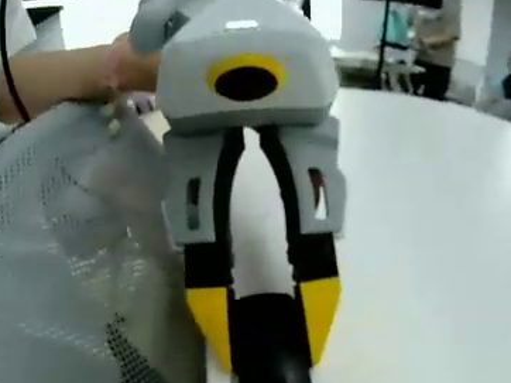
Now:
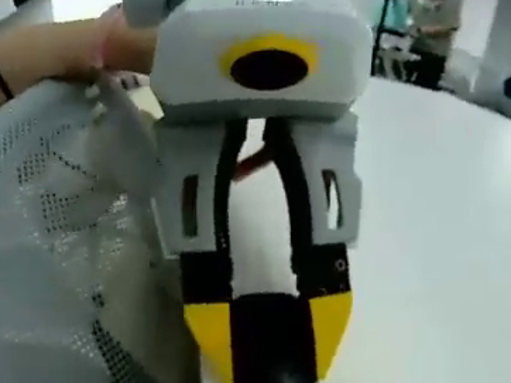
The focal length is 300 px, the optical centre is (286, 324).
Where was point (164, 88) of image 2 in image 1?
[166, 104]
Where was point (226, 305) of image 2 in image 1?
[224, 290]
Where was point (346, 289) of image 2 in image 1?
[334, 274]
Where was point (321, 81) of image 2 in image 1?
[289, 90]
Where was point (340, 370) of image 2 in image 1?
[338, 359]
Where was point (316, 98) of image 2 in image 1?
[288, 105]
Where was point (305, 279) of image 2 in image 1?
[297, 269]
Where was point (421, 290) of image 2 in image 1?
[421, 286]
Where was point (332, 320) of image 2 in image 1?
[323, 304]
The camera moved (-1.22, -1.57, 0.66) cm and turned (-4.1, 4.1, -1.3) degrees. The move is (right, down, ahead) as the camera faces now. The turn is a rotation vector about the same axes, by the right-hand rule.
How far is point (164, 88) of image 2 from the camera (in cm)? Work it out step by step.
In image 1: (166, 104)
Lens distortion: too large to triangulate
Depth ≈ 6.7 cm
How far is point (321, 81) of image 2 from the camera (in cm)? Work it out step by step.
In image 1: (289, 90)
Lens distortion: too large to triangulate
Depth ≈ 7.3 cm
